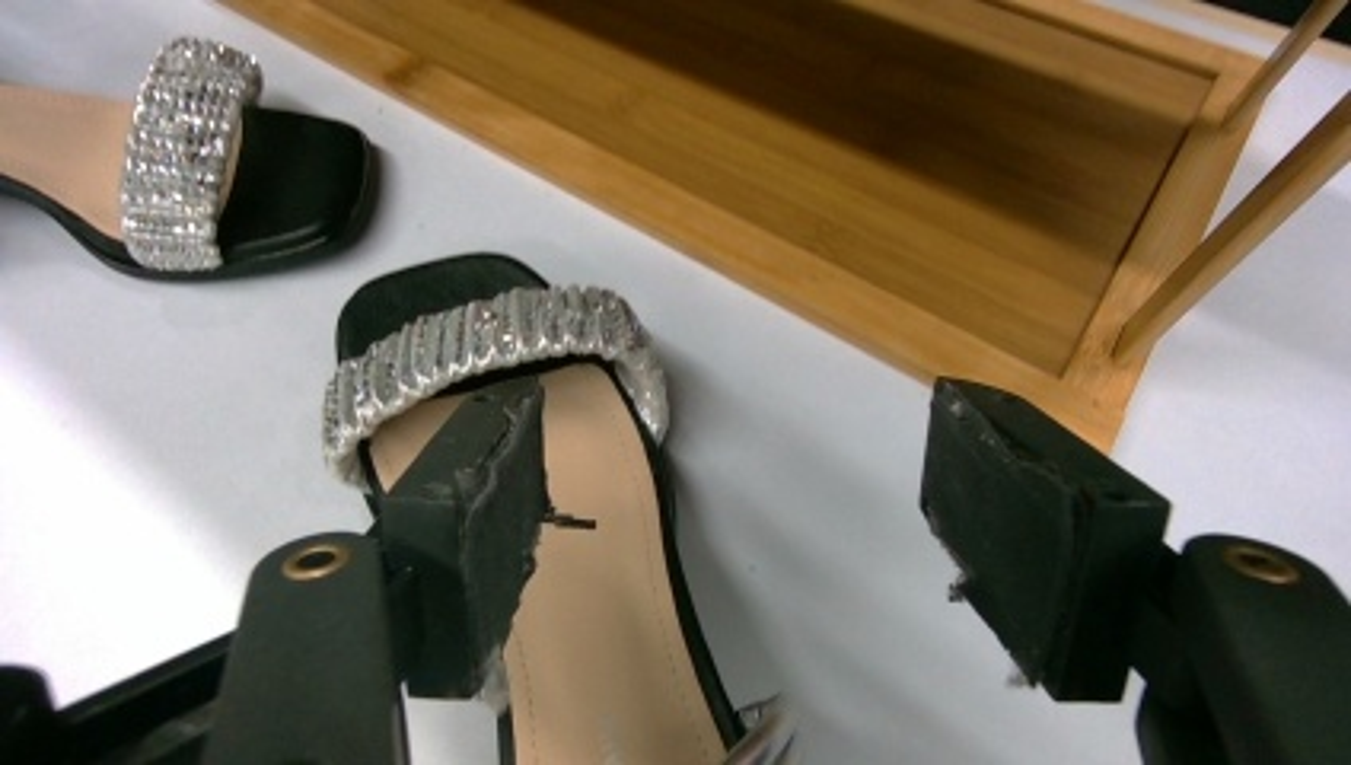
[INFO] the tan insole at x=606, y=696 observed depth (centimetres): 14.7
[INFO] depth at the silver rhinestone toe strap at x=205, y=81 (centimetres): 24.8
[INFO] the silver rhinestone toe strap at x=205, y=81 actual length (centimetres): 8.8
